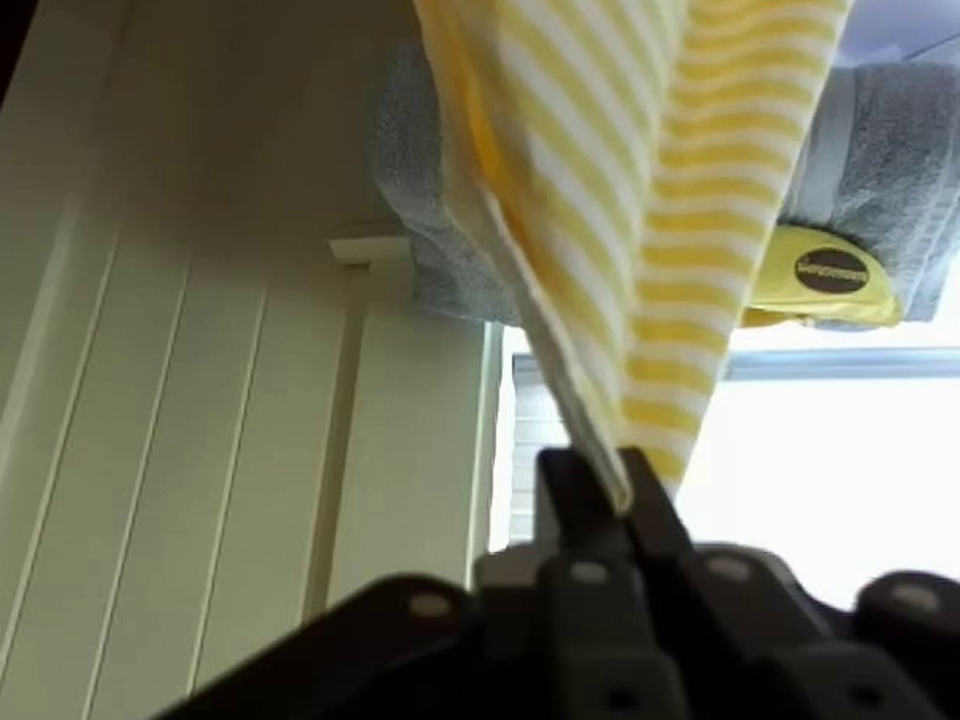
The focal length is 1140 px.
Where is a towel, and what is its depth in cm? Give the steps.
Location: (921, 139)
Opposite edges: (877, 260), (949, 67)
Apparent size = √((949 − 877)² + (260 − 67)²) = 206 px
Physical size ≈ 13.0 cm
Depth = focal length × physical size ÷ apparent size = 1140 × 13.0 ÷ 206 = 71.9 cm
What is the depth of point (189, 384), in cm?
113.8
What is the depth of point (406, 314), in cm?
110.1
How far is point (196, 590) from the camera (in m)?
1.017
